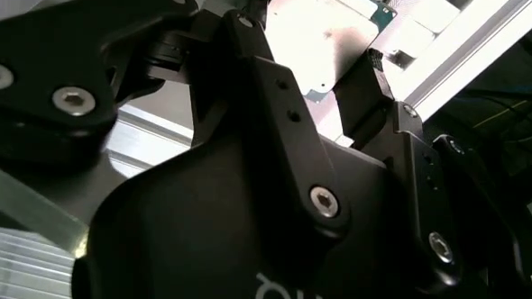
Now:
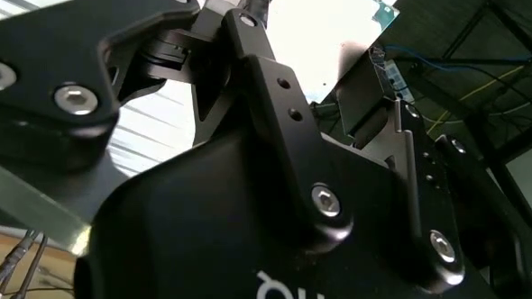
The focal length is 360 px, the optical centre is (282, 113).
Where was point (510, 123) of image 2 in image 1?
[526, 153]
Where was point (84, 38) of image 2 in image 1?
on the gripper
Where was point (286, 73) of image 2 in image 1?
moved
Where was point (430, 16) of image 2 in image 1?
hidden
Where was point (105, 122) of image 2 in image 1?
on the gripper
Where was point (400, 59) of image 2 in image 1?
hidden
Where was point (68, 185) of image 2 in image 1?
on the gripper
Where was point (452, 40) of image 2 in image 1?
hidden
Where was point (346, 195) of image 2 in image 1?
on the gripper
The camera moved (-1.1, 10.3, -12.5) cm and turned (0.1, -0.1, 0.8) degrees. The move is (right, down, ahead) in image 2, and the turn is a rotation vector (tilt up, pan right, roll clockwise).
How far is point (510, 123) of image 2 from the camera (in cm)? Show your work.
Match in image 1: (526, 153)
Lens distortion: small
With the camera's turn undone = (526, 153) rotated by (-0.1, 0.1, -0.8) degrees = (528, 150)
Parallax in y = 150 − 123 = 27 px
Pixels from centre = 150 − 113 = 37 px
Depth = (focal length × move down − pixels from centre × move ahead) / parallax = (360 × 10.3 − 37 × (-12.5)) / 27 = (3708 − (-462.5)) / 27 = 4170.5 / 27 = 154.5 cm
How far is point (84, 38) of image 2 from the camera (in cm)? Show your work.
Match in image 1: it moves with the camera, so can't triangulate
Estimated depth ≈ 7.6 cm
